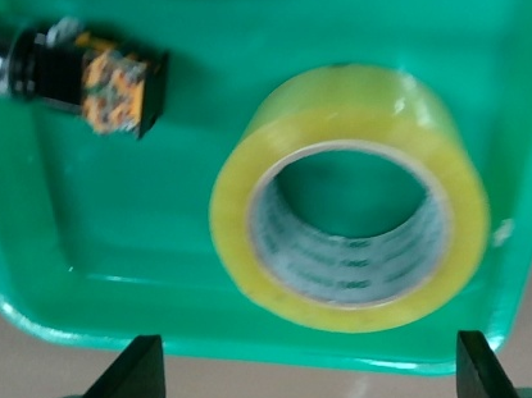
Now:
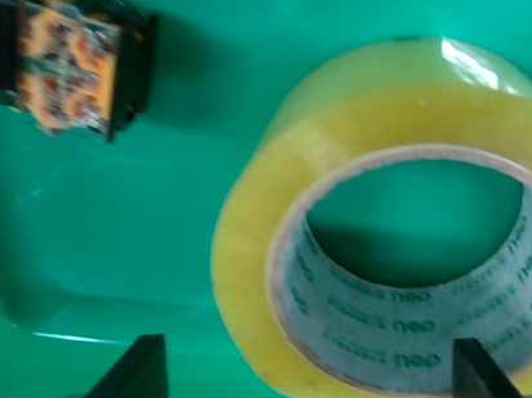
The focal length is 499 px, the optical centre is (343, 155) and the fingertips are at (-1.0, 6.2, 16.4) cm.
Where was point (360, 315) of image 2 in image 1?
[317, 256]
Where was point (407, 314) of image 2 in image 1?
[351, 256]
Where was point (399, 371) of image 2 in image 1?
[340, 291]
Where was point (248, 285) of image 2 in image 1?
[232, 232]
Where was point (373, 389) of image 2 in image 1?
[321, 301]
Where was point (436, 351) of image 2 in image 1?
[367, 278]
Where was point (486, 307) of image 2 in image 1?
[403, 249]
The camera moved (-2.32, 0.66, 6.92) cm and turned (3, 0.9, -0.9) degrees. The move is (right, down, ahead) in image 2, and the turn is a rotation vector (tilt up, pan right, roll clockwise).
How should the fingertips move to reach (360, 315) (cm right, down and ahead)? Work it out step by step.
In image 1: (317, 256)
Lens distortion: small
Corrected for the turn = (317, 256) rotated by (-3, -0.9, 0.9) degrees = (307, 283)
Shift in x = 307 - 360 = -53 px
Pixels from centre = 307 - 343 = -36 px
Depth = (focal length * move right - pixels from centre * move ahead) / shift = (499 * (-2.32) - (-36) * 6.92) / (-53) = (-1157.68 - (-249.12)) / (-53) = -908.56 / (-53) = 17.1 cm
Right of the camera = (x - centre x) * depth / focal length = (360 - 343) * 17.1 / 499 = 0.6 cm
Down from the camera = (y - centre y) * depth / focal length = (315 - 155) * 17.1 / 499 = 5.5 cm
From the fingertips = (right, down, depth) - fingertips = (0.6, 5.5, 17.1) - (-1.0, 6.2, 16.4) = (1.6, -0.7, 0.7) cm
Between the fingers? maybe
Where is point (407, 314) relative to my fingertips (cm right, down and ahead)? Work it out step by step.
In image 1: (351, 256)
Lens distortion: small
Corrected for the turn = (351, 256) rotated by (-3, -0.9, 0.9) degrees = (341, 284)
Shift in x = 341 - 407 = -66 px
Pixels from centre = 341 - 343 = -2 px
Depth = (focal length * move right - pixels from centre * move ahead) / shift = (499 * (-2.32) - (-2) * 6.92) / (-66) = (-1157.68 - (-13.84)) / (-66) = -1143.84 / (-66) = 17.3 cm
Right of the camera = (x - centre x) * depth / focal length = (407 - 343) * 17.3 / 499 = 2.2 cm
Down from the camera = (y - centre y) * depth / focal length = (314 - 155) * 17.3 / 499 = 5.5 cm
From the fingertips = (right, down, depth) - fingertips = (2.2, 5.5, 17.3) - (-1.0, 6.2, 16.4) = (3.2, -0.7, 0.9) cm
Between the fingers? maybe
